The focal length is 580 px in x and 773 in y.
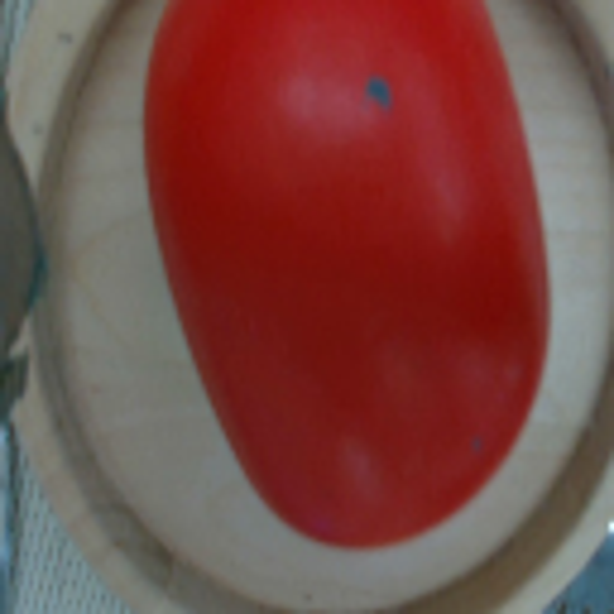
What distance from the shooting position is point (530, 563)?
12.6 centimetres

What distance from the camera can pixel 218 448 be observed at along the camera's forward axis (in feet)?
0.413

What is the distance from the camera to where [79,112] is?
4.18 inches

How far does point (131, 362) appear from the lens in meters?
0.120

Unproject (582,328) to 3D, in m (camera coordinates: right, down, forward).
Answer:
(0.057, 0.002, 0.121)

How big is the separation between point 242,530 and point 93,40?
80 millimetres

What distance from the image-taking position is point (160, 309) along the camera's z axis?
11.7 cm

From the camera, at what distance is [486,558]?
13.2cm

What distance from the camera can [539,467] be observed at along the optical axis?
12.8 cm

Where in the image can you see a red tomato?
(338,266)

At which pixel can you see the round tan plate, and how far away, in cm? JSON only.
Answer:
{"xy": [98, 482], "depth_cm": 12.4}

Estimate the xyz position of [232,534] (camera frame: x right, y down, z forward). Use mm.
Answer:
(-16, 37, 130)

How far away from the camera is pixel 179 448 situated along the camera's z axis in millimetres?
125

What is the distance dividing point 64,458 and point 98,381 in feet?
0.042
